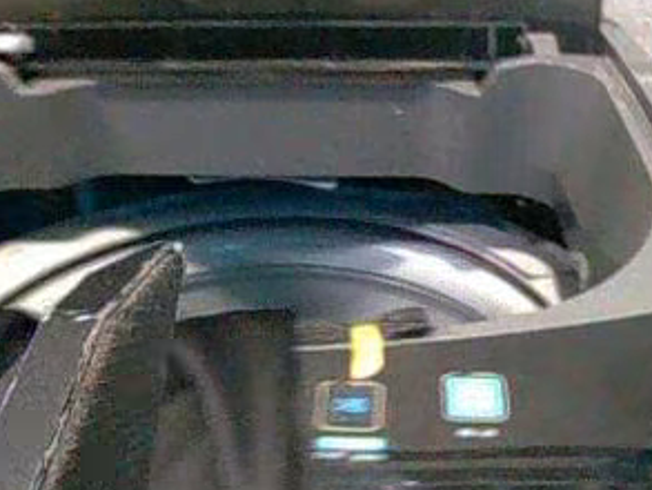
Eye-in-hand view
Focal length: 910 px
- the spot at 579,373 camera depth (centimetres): 28
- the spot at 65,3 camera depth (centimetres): 57
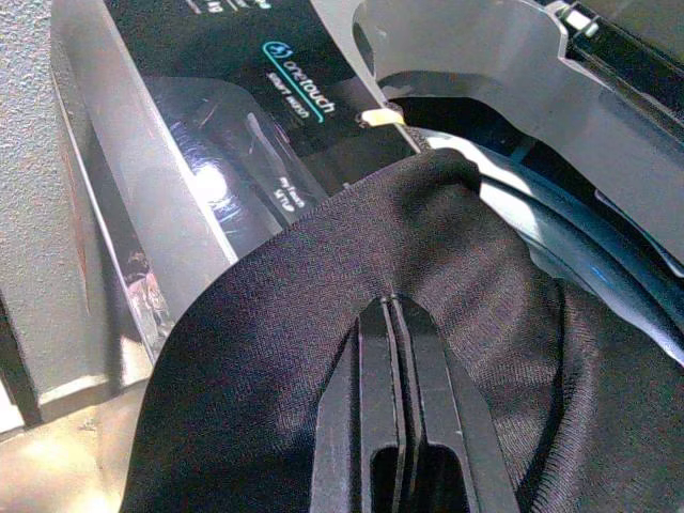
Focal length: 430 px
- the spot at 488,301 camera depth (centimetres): 12
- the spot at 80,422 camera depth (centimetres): 77
